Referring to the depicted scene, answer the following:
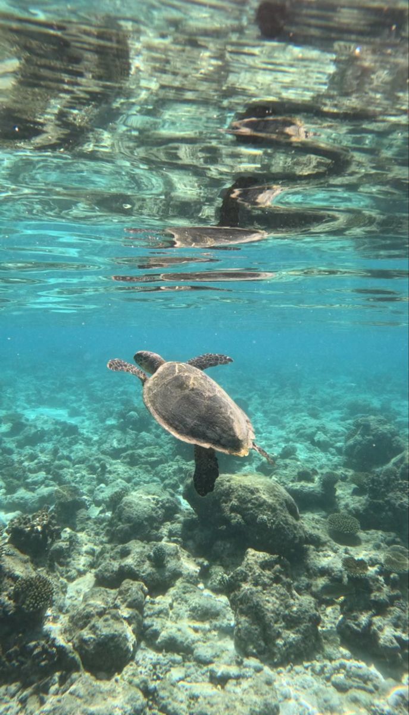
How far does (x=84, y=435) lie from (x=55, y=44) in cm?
1986

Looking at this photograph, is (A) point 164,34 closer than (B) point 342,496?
Yes

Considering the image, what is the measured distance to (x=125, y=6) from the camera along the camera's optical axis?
14.9ft

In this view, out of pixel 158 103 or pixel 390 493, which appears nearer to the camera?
pixel 158 103

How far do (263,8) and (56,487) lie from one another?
14677mm

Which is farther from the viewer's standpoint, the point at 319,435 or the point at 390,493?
the point at 319,435

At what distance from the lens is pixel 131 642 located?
21.2 feet

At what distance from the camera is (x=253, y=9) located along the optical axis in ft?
15.0

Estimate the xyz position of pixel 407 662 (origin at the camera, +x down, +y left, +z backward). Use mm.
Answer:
(5714, -3802, -6938)

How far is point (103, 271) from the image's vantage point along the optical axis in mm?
19547

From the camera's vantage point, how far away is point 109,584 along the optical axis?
8.07m

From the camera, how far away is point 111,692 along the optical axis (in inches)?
226

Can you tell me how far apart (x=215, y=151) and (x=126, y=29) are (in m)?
3.46

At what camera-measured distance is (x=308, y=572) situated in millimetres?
8625

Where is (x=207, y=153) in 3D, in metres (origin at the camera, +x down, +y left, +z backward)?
(-4.52, -0.07, -8.21)

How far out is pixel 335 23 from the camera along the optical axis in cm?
477

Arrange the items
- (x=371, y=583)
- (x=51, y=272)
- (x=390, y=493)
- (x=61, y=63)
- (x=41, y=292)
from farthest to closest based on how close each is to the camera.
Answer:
(x=41, y=292)
(x=51, y=272)
(x=390, y=493)
(x=371, y=583)
(x=61, y=63)

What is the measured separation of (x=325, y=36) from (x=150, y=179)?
545cm

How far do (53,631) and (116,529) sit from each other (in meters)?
3.32

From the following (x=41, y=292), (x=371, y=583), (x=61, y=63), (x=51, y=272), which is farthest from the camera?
(x=41, y=292)

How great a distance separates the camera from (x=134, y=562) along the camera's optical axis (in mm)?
8156

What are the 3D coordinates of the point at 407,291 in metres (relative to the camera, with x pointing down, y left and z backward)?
(-4.05, -12.50, -22.81)

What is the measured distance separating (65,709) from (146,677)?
54.0 inches
